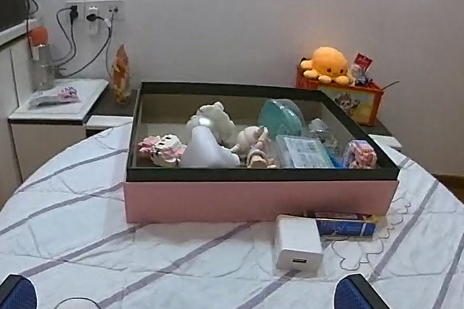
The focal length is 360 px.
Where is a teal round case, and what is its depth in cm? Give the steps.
Position in the image: (282, 119)
Endpoints: (257, 119), (304, 119)
Span in the image = 304 - 257 = 47 px
Physical span ≈ 6.5 cm
Depth = focal length × physical span / span in the image = 360 × 6.5 / 47 = 49.8 cm
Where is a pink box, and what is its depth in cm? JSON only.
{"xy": [260, 201], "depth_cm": 33.7}
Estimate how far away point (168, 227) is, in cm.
33.9
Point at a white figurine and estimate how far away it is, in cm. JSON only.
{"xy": [209, 151], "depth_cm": 36.2}
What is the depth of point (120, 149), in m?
0.459
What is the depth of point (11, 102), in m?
1.232
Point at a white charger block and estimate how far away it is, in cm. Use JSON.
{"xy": [298, 242], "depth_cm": 29.9}
